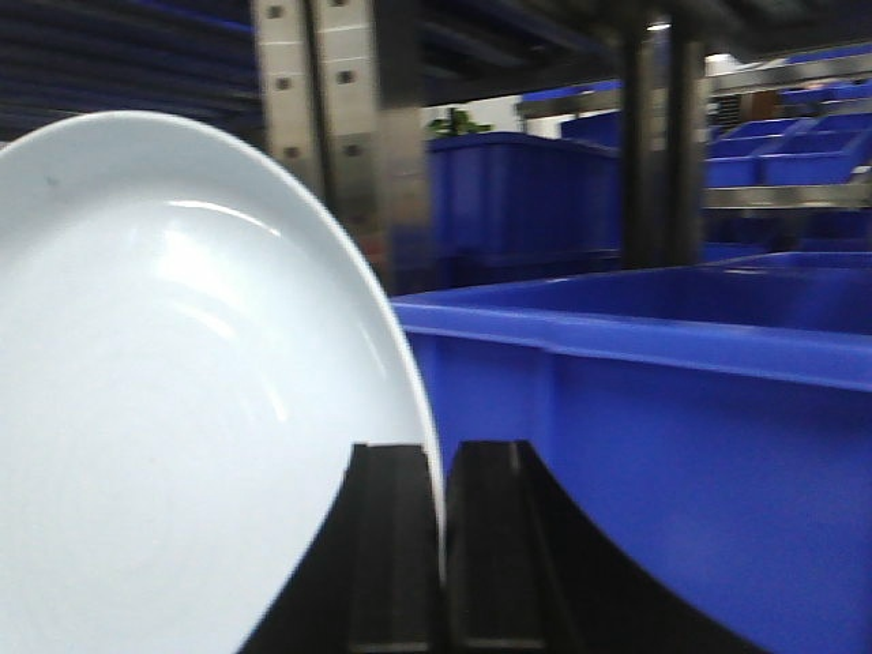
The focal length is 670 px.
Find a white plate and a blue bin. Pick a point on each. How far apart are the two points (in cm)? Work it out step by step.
White plate: pixel (205, 348), depth ≈ 16.7 cm
Blue bin: pixel (512, 194), depth ≈ 100.5 cm
Offset in the image plane ≈ 24.8 cm
Depth offset = 100.5 − 16.7 = 83.8 cm
Distance = √(offset in the image plane² + depth offset²) = √(24.8² + 83.8²) = 87.4 cm
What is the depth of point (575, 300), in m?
0.572
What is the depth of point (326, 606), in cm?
7.7
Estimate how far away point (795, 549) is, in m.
0.239
